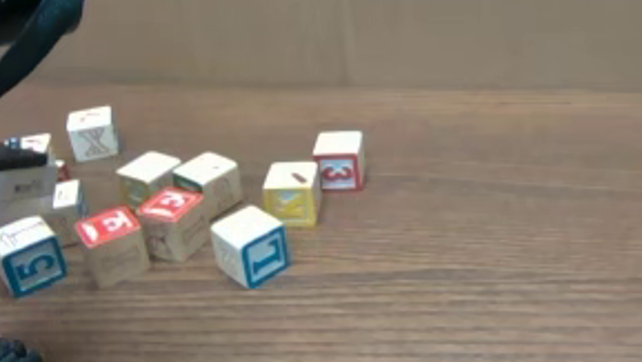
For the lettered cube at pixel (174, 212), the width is 36 mm.
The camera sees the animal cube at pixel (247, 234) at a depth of 396 mm.
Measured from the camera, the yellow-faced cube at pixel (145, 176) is 459 mm away.
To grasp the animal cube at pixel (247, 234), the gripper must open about 41 mm.
